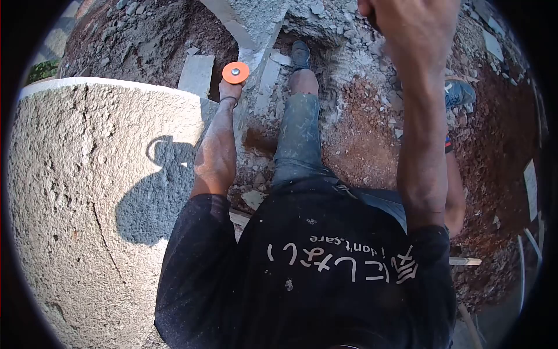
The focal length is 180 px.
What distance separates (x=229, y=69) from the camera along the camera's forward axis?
0.424m

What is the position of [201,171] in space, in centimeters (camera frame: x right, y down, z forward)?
(-13.3, -1.3, 27.7)

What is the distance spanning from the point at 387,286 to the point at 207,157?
345 millimetres

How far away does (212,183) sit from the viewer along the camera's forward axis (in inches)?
9.94

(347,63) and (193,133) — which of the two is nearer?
(193,133)

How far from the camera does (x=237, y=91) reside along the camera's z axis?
0.455 meters

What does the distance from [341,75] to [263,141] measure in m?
0.661

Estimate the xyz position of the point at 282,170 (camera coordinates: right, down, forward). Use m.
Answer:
(0.002, -0.024, 0.485)

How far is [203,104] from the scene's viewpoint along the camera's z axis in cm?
37.5

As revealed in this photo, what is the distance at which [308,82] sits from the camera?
19.33 inches

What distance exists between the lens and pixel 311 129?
0.492 meters

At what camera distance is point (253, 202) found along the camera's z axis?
604mm

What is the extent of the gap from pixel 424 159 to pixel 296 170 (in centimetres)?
34.6

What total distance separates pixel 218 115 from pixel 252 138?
725 millimetres

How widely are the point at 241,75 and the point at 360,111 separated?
0.409 metres

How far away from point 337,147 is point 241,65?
41.0 centimetres

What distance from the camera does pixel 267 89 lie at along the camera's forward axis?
103.8 centimetres

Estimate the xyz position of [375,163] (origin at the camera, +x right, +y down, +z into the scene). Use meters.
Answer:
(0.323, -0.055, 0.556)

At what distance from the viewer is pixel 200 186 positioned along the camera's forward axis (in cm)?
24.9
